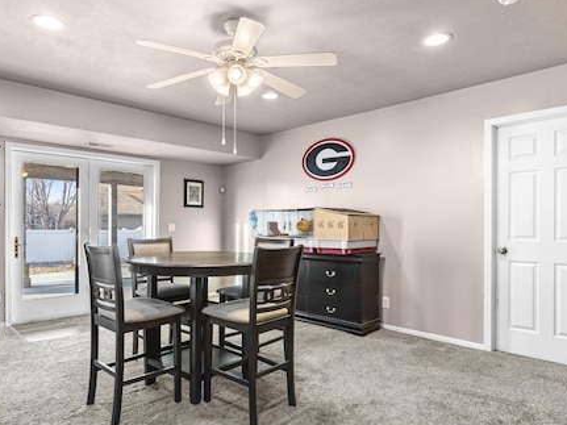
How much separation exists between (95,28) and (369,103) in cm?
274

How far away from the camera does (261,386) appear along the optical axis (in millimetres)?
2691

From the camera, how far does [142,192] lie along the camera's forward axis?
17.6 feet

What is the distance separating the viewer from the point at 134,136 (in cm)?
430

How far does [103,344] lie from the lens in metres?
3.53

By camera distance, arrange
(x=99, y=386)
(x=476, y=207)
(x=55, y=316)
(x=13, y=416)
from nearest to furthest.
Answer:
(x=13, y=416), (x=99, y=386), (x=476, y=207), (x=55, y=316)

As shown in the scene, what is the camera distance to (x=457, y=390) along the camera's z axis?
274 centimetres

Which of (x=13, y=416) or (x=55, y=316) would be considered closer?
(x=13, y=416)

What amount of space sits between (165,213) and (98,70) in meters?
2.57

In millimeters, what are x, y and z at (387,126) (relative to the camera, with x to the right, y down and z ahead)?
(1121, -921, 4416)

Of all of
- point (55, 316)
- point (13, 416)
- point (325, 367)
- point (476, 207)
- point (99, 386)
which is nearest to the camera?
point (13, 416)

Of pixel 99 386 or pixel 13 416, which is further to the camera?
pixel 99 386

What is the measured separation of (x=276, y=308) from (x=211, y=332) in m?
0.46

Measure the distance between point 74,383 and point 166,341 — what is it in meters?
1.13

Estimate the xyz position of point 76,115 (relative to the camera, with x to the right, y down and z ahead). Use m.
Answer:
(-2.06, -0.96, 3.83)

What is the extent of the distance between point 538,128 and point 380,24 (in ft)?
6.08

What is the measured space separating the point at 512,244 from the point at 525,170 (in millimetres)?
653

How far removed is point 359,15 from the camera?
2.51 meters

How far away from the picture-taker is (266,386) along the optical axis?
2688mm

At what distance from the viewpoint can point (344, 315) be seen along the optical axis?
4.15 m

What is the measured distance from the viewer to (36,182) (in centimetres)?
443

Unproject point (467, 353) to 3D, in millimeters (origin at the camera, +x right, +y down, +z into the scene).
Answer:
(1642, 1269, 3568)

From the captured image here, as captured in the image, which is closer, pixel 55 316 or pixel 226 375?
pixel 226 375
